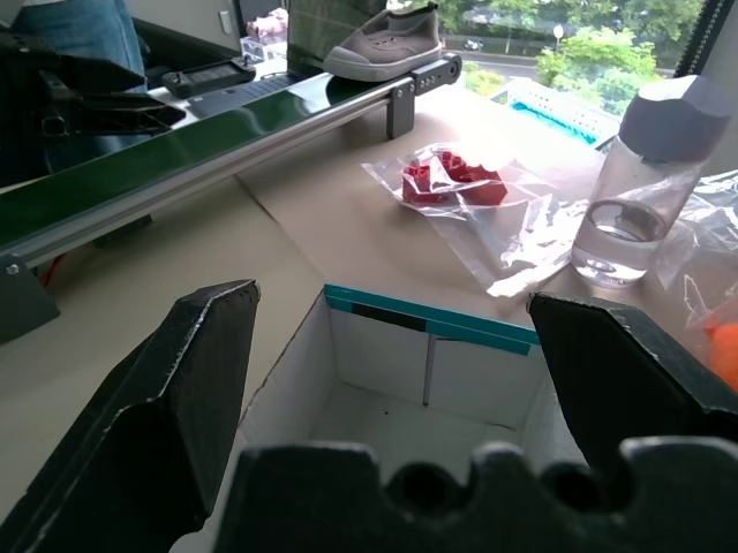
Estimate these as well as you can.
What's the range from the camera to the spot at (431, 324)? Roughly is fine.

Approx. 244 millimeters

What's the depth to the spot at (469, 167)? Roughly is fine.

Approx. 458 millimeters

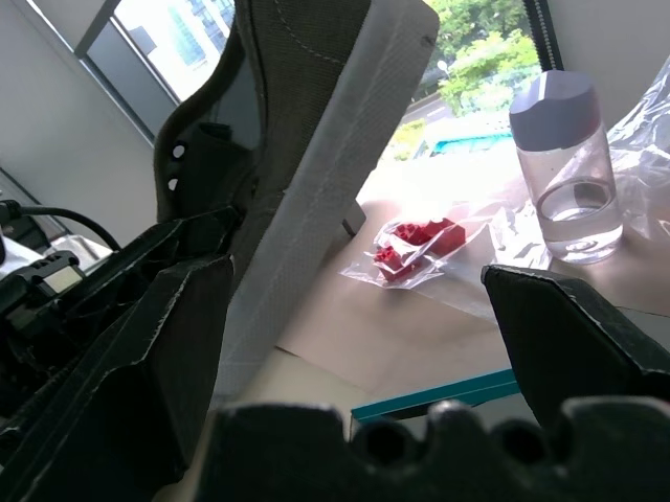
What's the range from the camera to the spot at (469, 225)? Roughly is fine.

Approx. 457 millimeters

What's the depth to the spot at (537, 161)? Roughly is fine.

Approx. 314 millimeters

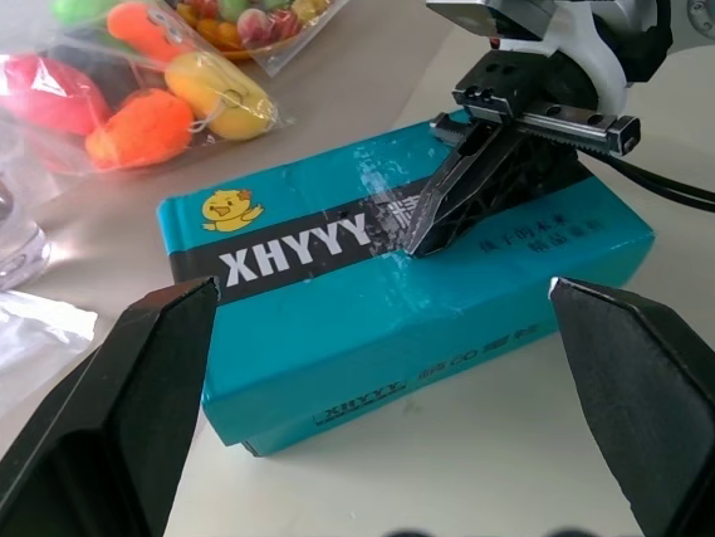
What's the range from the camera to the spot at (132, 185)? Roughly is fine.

Approx. 358 millimeters

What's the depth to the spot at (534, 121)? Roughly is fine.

Approx. 199 millimeters

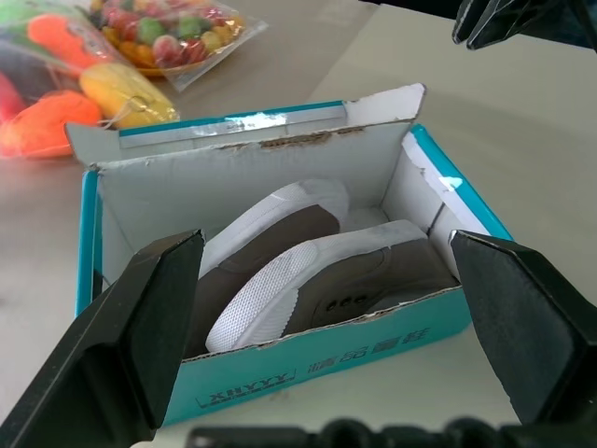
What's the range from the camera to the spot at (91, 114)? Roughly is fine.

Approx. 300 millimeters

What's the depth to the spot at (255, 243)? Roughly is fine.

Approx. 210 millimeters

